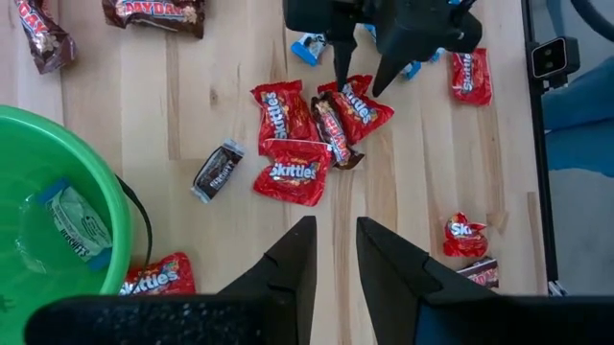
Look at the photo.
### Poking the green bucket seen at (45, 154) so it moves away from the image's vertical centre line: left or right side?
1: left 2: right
2

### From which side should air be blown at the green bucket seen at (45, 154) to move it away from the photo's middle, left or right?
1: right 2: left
1

